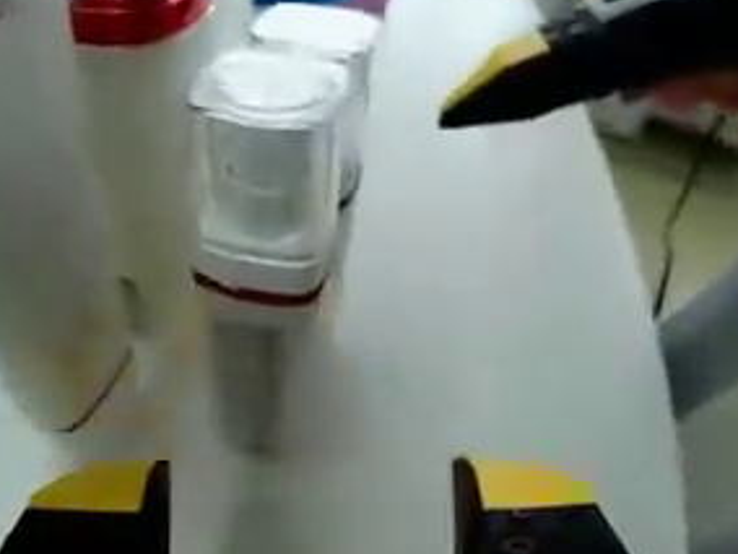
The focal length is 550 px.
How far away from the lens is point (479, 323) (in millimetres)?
226

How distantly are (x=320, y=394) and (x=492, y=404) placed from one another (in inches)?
2.50

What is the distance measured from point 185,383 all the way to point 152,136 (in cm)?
9.3

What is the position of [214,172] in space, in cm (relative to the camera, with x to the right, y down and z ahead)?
(-2.7, -1.8, 9.2)

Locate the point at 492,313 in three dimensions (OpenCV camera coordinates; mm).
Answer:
(53, 16, 231)

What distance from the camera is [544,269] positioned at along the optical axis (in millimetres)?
256

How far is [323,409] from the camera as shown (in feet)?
0.611

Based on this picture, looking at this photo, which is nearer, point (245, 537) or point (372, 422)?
point (245, 537)

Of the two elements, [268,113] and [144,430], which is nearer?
[268,113]

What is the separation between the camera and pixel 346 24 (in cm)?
11.9

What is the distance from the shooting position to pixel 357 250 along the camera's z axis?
245mm

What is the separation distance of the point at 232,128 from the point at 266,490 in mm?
119

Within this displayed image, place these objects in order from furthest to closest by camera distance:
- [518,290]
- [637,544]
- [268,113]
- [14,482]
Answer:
[518,290]
[637,544]
[14,482]
[268,113]

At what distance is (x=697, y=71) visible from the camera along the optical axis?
6.42 inches

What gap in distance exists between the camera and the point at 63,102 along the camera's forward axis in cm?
8.9

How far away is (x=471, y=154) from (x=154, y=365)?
0.221 metres

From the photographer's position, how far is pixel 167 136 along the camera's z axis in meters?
0.127

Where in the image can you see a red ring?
(144, 6)
